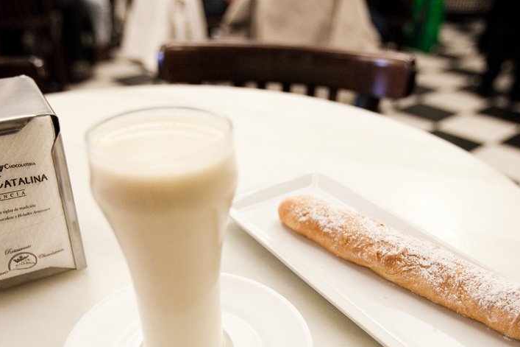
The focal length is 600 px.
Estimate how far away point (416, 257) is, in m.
0.40
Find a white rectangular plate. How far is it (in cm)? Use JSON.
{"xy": [426, 325], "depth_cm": 38.1}
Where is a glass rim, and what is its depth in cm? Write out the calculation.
Position in the image: (159, 110)
Edges: (87, 130), (226, 116)
Span in the image = sqrt((226 - 87)^2 + (130 - 116)^2) = 140 px
Actual span ≈ 7.2 cm
Distance from the camera = focal length * actual span / span in the image = 600 * 7.2 / 140 = 30.9 cm
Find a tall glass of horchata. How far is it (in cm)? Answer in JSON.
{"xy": [170, 236], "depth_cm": 31.0}
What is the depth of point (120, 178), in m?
0.29
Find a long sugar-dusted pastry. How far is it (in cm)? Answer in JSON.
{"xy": [427, 270], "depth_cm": 39.6}
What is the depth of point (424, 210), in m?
0.50
